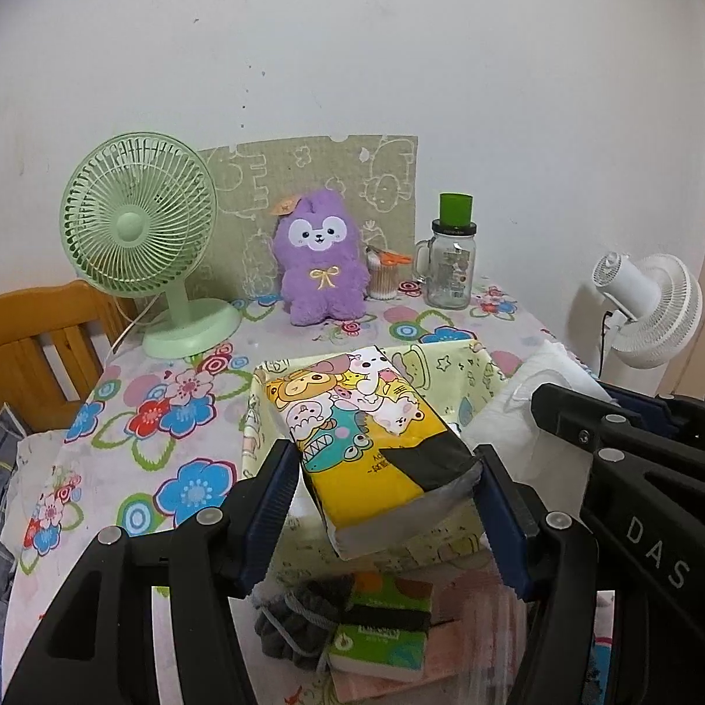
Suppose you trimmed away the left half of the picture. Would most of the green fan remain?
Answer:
no
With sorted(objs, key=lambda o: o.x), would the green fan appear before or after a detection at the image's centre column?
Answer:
before
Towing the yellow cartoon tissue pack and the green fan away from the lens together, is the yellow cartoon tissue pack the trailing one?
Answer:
yes
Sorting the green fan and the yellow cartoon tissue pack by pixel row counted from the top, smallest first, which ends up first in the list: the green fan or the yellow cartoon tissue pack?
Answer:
the green fan
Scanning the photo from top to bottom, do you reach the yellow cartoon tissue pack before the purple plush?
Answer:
no
